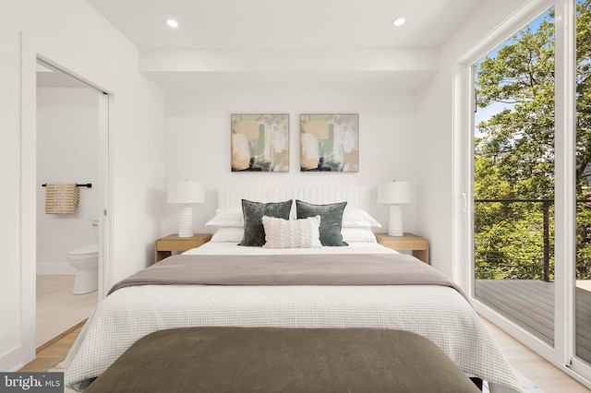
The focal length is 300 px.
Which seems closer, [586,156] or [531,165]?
[586,156]

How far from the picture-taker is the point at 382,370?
100cm

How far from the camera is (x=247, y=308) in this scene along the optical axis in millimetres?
1406

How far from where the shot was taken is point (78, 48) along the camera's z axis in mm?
2418

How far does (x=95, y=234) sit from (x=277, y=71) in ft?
10.5

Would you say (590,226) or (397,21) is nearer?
(590,226)

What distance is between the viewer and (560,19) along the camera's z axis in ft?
6.05

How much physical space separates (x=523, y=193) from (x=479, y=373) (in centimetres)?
155

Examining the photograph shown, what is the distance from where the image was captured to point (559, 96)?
1.84 meters

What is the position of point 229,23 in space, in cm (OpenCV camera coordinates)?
(-62, -162, 278)

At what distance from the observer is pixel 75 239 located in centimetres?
394

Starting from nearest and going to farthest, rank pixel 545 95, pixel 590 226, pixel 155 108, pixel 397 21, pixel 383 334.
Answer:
pixel 383 334 → pixel 590 226 → pixel 545 95 → pixel 397 21 → pixel 155 108

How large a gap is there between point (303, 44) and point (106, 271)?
3.00 meters

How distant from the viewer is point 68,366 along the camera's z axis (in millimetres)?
1318

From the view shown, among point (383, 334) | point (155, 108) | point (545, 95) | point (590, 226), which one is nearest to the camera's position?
point (383, 334)

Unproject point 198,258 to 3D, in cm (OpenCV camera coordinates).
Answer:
(-68, 44, 209)

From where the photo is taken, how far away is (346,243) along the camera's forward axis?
2949 mm

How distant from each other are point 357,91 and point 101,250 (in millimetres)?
3385

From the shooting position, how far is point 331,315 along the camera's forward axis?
139 centimetres

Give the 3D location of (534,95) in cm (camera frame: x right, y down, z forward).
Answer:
(174, -74, 217)

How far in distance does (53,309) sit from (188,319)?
7.45 ft

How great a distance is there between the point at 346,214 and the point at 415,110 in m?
1.71

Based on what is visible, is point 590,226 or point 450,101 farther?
point 450,101
